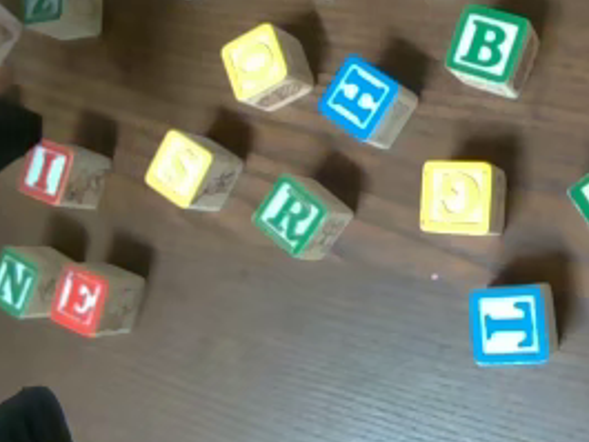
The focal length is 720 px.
farther from camera: the spot at <58, 387> than the spot at <521, 414>?
Yes.

How far back from the spot at <507, 283> is the spot at <38, 294> along the optical axis? Measure in m.
0.092

Work out how far the spot at <227, 38> is from the camera's viewpoint. Measure in m.
0.393

